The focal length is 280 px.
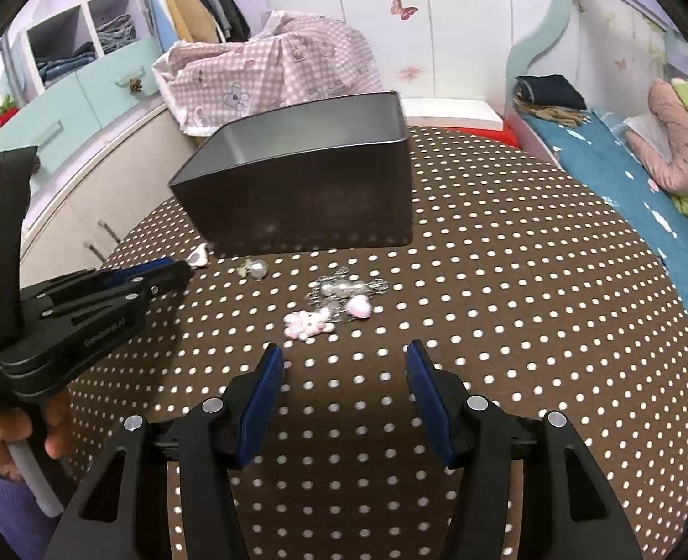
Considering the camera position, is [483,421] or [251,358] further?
[251,358]

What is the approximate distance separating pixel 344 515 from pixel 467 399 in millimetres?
72

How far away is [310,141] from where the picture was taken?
0.210 meters

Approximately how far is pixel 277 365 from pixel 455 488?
0.092 m

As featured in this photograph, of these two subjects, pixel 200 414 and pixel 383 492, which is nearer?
pixel 200 414

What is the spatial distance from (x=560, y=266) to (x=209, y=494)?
19.6cm

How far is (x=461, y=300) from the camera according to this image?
13.9 cm

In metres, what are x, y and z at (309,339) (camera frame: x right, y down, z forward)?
(-0.018, 0.030, 0.142)

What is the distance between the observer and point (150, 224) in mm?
259

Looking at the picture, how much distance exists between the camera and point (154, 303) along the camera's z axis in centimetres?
18.0

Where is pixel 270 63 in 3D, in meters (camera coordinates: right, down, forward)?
(-0.185, -0.551, 0.544)

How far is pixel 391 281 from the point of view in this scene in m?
0.155

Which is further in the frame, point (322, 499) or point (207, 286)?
point (207, 286)

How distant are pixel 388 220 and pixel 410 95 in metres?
1.418

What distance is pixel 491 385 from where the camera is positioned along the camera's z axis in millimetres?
109

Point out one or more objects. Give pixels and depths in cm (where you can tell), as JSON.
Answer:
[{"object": "bed", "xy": [621, 161]}, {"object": "pink bear charm", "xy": [308, 324], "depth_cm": 13.9}]

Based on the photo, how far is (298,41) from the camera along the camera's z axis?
21.70 inches

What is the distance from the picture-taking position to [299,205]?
15.0 centimetres
